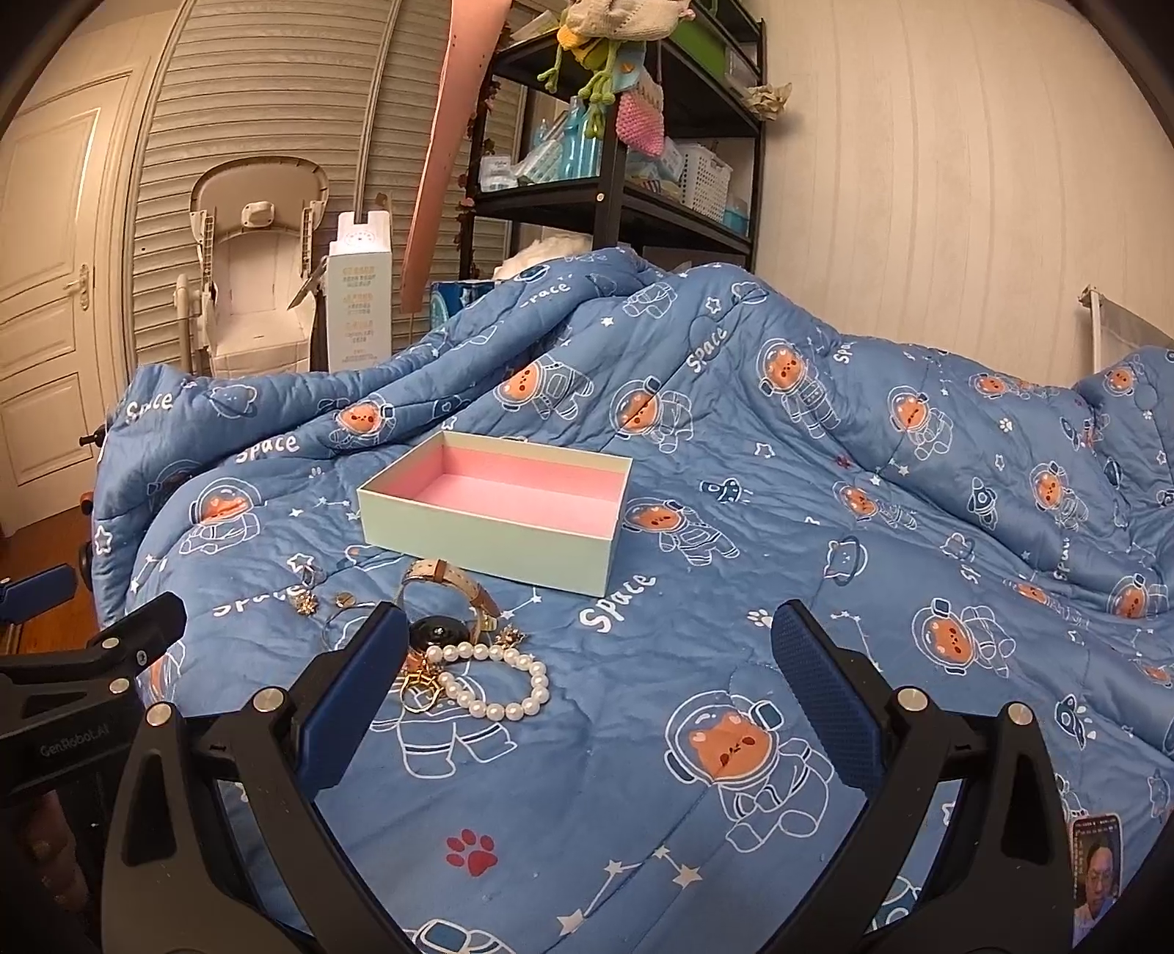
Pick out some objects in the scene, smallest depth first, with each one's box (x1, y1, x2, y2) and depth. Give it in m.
1. white pearl bracelet: [425, 641, 550, 722]; 0.220 m
2. gold earring: [398, 652, 442, 714]; 0.221 m
3. wristwatch: [395, 559, 501, 644]; 0.252 m
4. gold earring: [292, 591, 318, 616]; 0.256 m
5. open green pink box: [358, 431, 631, 597]; 0.410 m
6. white box: [325, 211, 393, 371]; 0.626 m
7. pink knitted pouch: [616, 91, 665, 158]; 0.683 m
8. beige high chair: [190, 156, 329, 377]; 0.924 m
9. black metal shelf: [474, 177, 751, 255]; 0.926 m
10. white plastic basket: [679, 143, 732, 222]; 1.036 m

